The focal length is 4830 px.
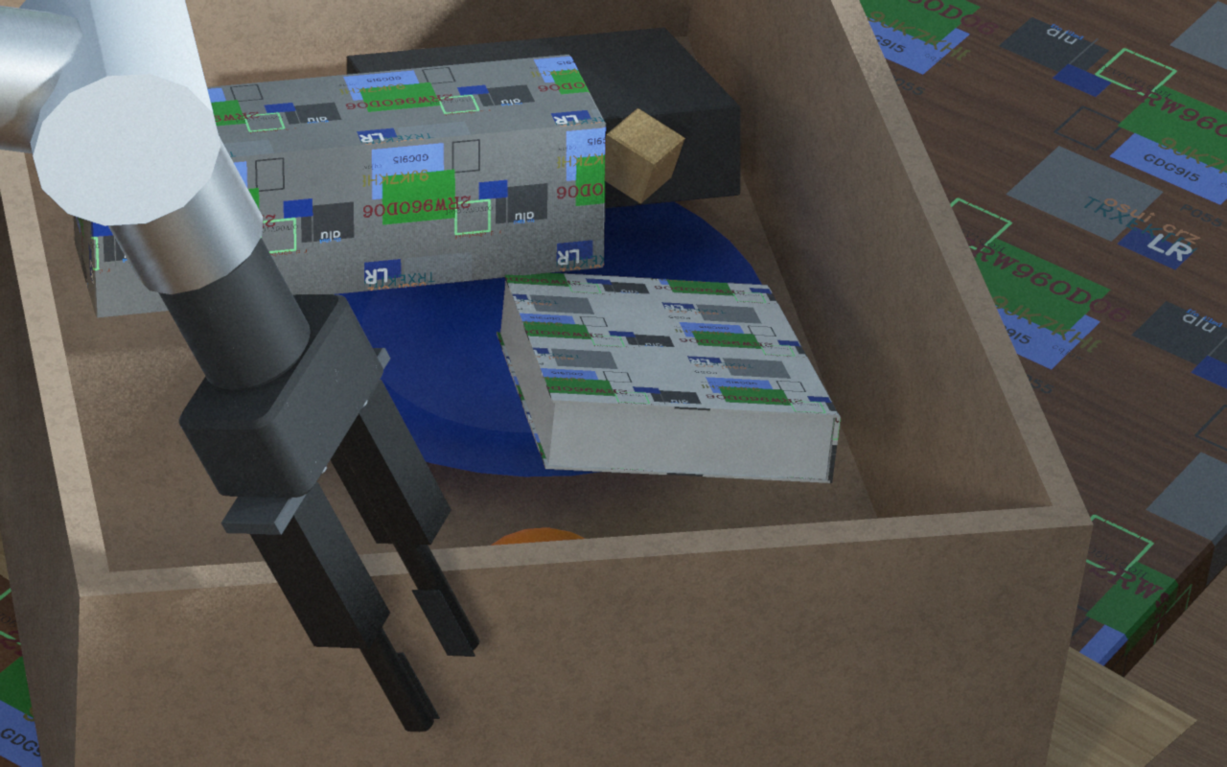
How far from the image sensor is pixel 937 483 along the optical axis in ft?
6.77

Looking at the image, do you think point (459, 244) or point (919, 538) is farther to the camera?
point (459, 244)

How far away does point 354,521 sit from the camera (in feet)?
6.96

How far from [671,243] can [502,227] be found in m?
0.22

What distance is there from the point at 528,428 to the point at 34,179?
0.29 metres

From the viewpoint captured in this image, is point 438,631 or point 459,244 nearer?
point 438,631

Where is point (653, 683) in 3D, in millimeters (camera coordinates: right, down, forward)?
(16, 118, 1905)

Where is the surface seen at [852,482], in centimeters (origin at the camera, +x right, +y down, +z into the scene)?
(10.8, 4.5, 217.6)

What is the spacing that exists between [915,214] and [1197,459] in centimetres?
22.9

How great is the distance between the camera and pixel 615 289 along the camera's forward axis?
6.839 feet

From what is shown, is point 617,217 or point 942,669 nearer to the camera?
point 942,669

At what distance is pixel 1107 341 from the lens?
228.2cm

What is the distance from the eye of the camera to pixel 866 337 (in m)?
2.16

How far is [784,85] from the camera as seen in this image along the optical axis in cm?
226.8

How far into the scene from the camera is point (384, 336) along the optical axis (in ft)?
7.29

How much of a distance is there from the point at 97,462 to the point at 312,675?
0.31 m

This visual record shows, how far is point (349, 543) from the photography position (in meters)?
1.72
